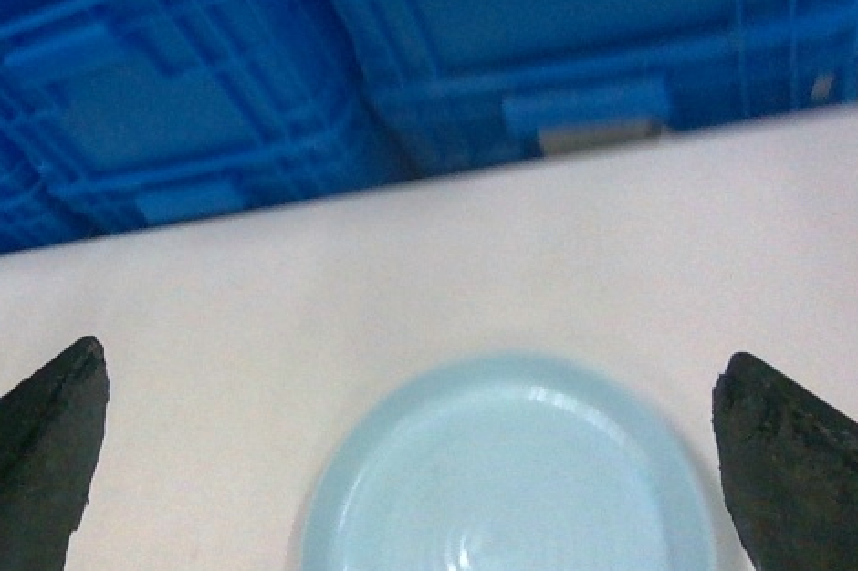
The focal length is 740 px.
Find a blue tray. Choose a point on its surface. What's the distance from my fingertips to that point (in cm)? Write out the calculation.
Where the fingertips would meet: at (406, 365), depth ≈ 10.1 cm
Blue tray: at (513, 502), depth ≈ 35.0 cm
Ahead = object depth - fingertip depth = 35.0 - 10.1 = 24.9 cm
Right of the fingertips ≈ 7.3 cm
Down from the fingertips ≈ 12.3 cm
Total distance = √(ahead² + right² + down²) = √(24.9² + 7.3² + 12.3²) = 28.7 cm
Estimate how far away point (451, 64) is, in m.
0.508
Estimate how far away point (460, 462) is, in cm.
37.6
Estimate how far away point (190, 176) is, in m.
0.612
